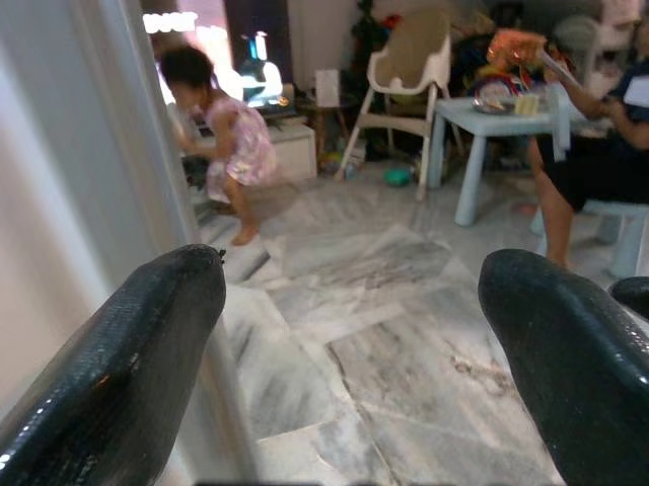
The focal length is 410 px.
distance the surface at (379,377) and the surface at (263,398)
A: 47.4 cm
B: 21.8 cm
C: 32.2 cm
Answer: C
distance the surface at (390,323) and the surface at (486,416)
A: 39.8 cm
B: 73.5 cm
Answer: A
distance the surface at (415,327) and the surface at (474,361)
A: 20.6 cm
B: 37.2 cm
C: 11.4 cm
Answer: A
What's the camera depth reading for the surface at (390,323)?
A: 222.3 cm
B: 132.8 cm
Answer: B
